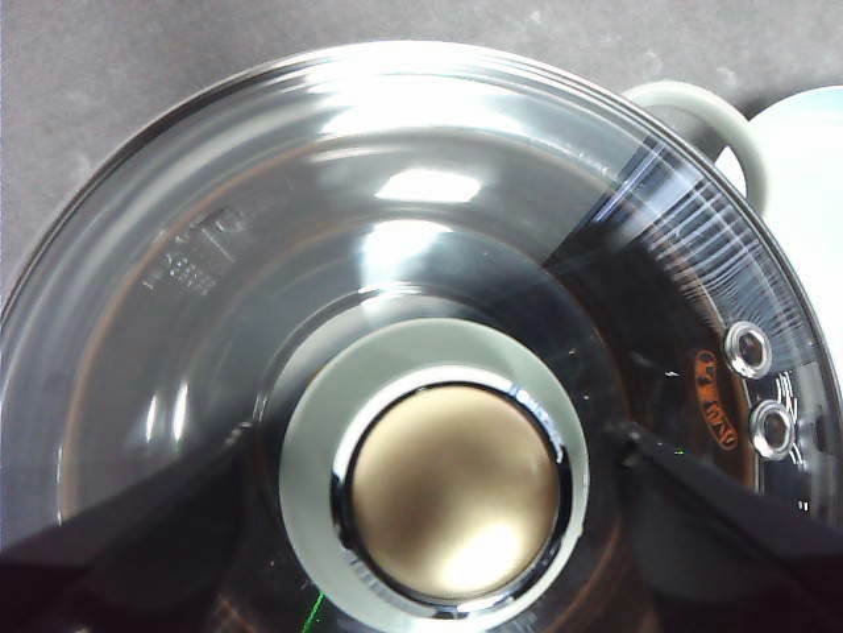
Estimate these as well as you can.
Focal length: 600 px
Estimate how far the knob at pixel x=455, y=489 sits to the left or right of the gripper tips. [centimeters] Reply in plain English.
It comes to 0.5 centimeters right.
